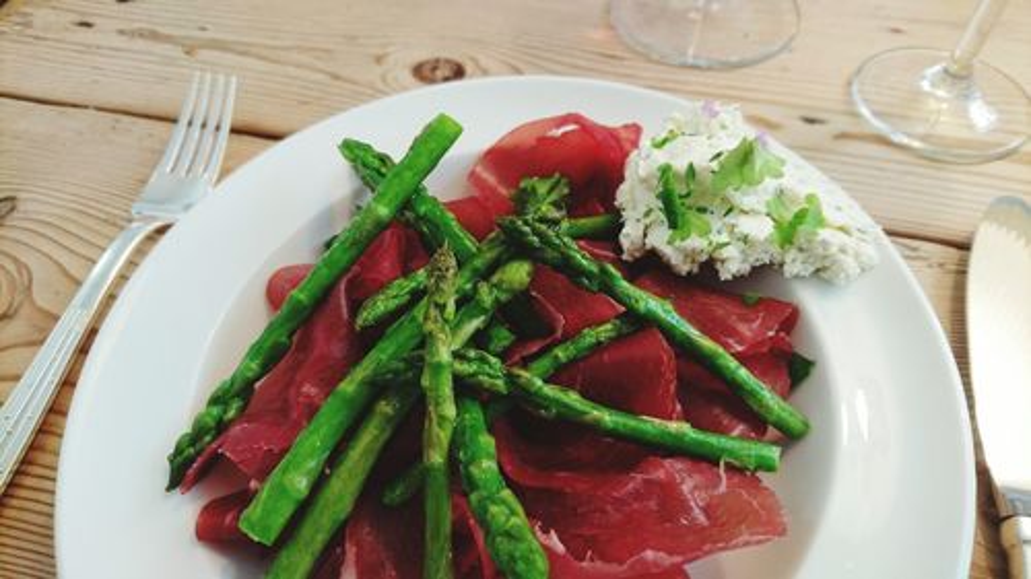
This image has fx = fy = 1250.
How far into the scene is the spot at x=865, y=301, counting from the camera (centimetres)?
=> 37.6 cm
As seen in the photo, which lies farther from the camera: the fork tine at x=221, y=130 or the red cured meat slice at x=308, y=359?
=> the fork tine
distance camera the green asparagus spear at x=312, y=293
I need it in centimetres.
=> 36.8 cm
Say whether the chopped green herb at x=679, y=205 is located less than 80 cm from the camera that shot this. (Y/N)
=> Y
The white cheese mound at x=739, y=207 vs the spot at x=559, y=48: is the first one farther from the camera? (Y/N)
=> N
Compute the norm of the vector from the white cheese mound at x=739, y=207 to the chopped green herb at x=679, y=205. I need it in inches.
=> 0.7 in
